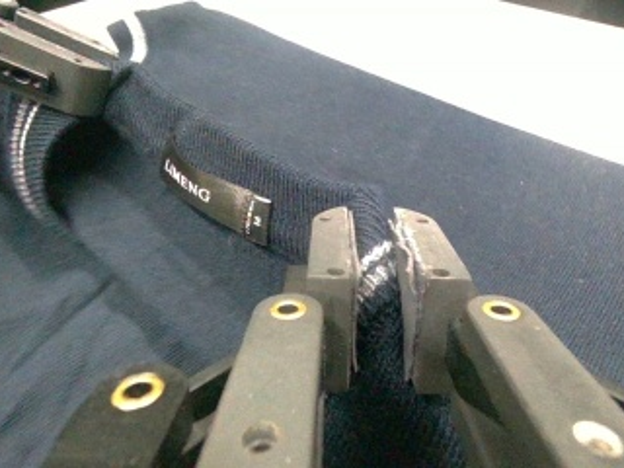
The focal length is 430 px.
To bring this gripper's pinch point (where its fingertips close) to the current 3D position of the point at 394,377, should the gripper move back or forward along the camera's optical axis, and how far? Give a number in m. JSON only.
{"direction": "back", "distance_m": 0.022}

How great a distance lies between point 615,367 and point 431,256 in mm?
105

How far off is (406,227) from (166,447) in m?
0.07

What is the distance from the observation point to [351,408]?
0.306 feet

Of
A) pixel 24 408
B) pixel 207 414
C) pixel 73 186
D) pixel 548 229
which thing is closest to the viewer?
pixel 207 414

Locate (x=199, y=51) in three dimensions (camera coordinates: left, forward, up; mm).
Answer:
(83, 321, 136)

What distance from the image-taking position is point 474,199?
20.0 centimetres

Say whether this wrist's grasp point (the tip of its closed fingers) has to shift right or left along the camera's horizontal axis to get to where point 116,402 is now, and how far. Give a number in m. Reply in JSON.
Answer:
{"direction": "left", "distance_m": 0.040}

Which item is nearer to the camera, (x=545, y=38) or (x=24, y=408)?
(x=24, y=408)

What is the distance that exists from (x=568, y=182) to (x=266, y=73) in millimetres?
204

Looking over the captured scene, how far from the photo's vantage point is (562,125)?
258 mm

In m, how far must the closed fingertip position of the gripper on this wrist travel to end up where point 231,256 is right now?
0.09

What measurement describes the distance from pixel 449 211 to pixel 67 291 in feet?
0.56

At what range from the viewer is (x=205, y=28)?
0.33 m

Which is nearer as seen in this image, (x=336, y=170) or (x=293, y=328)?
(x=293, y=328)

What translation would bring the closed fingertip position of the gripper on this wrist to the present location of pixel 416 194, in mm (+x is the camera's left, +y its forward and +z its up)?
(-36, 95, 26)

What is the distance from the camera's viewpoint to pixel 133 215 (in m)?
0.21

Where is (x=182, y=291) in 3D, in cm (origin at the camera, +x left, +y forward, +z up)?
(5.2, 17.6, -2.3)

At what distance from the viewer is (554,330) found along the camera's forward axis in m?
0.15

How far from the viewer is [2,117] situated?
19.5 cm

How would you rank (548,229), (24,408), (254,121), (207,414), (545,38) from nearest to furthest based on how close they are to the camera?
(207,414) → (24,408) → (548,229) → (254,121) → (545,38)

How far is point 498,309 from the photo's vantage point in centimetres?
7.0

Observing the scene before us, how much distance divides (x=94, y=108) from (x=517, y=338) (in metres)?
0.19

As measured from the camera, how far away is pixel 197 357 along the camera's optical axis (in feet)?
0.51

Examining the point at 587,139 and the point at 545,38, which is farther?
the point at 545,38

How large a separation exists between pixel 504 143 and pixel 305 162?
109 mm

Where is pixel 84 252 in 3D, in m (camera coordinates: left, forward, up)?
(0.101, 0.196, -0.008)
